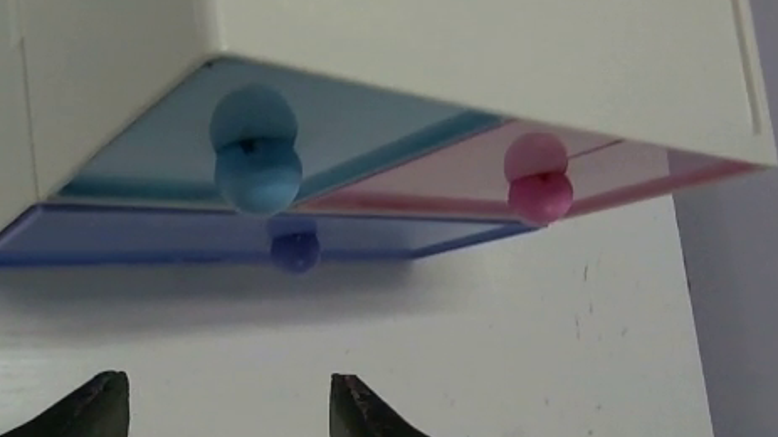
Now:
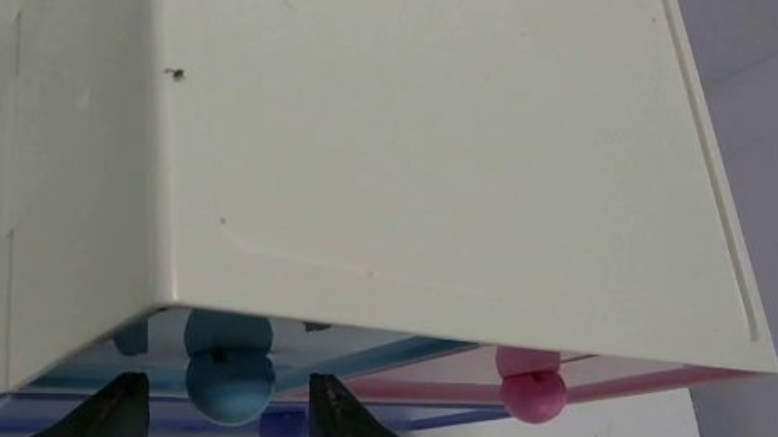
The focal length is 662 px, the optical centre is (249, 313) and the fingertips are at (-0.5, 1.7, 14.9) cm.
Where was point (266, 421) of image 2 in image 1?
[277, 246]
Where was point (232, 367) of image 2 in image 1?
[261, 156]
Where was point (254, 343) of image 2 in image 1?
[281, 133]
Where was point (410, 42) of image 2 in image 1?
out of view
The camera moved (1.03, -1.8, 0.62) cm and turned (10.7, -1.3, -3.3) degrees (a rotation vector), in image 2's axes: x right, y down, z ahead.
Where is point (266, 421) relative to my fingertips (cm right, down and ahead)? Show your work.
Same point in image 1: (277, 246)
Lens distortion: small
Corrected for the turn = (277, 246) rotated by (-10.7, 1.3, 3.3) degrees = (292, 372)
Shift in y = 372 - 421 = -49 px
Pixels from centre = 372 - 313 = 59 px
Depth = (focal length * move down - pixels from centre * move ahead) / shift = (662 * (-1.8) - 59 * 0.62) / (-49) = (-1191.6 - 36.58) / (-49) = -1228.18 / (-49) = 25.1 cm
Right of the camera = (x - centre x) * depth / focal length = (266 - 249) * 25.1 / 662 = 0.6 cm
Down from the camera = (y - centre y) * depth / focal length = (421 - 313) * 25.1 / 662 = 4.1 cm
Offset = (right, down, depth) - fingertips = (0.6, 4.1, 25.1) - (-0.5, 1.7, 14.9) = (1.1, 2.4, 10.2) cm
Between the fingers? no
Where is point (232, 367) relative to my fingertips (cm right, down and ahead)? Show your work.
Same point in image 1: (261, 156)
Lens distortion: small
Corrected for the turn = (261, 156) rotated by (-10.7, 1.3, 3.3) degrees = (281, 284)
Shift in y = 284 - 367 = -83 px
Pixels from centre = 284 - 313 = -29 px
Depth = (focal length * move down - pixels from centre * move ahead) / shift = (662 * (-1.8) - (-29) * 0.62) / (-83) = (-1191.6 - (-17.98)) / (-83) = -1173.62 / (-83) = 14.1 cm
Right of the camera = (x - centre x) * depth / focal length = (232 - 249) * 14.1 / 662 = -0.4 cm
Down from the camera = (y - centre y) * depth / focal length = (367 - 313) * 14.1 / 662 = 1.2 cm
Offset = (right, down, depth) - fingertips = (-0.4, 1.2, 14.1) - (-0.5, 1.7, 14.9) = (0.1, -0.5, -0.8) cm
Between the fingers? yes
